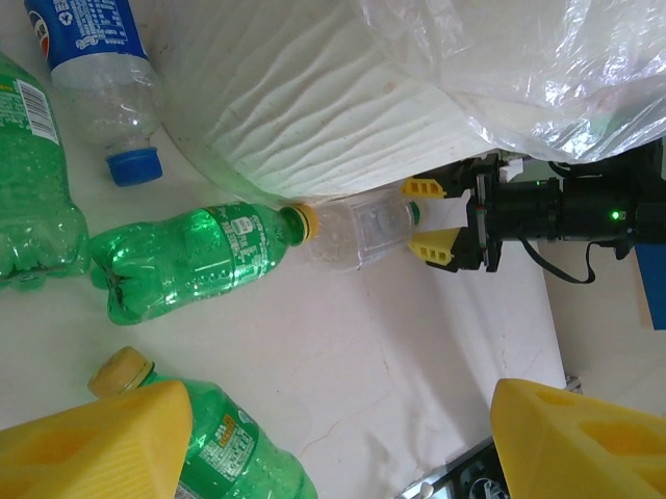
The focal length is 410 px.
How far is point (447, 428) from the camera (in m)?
0.45
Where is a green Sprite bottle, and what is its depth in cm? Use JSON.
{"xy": [43, 226], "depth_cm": 19.5}
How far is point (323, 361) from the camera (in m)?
0.36
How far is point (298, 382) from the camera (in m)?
0.34
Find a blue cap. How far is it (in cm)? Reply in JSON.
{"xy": [132, 166], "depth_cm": 25.4}
